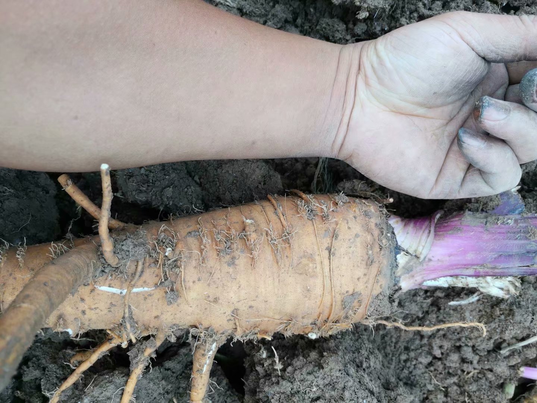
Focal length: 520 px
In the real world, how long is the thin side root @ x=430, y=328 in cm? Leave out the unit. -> 6.6
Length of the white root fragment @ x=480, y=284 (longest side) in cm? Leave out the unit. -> 5.3
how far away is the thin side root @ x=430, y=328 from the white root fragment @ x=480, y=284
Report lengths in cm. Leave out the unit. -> 3.6
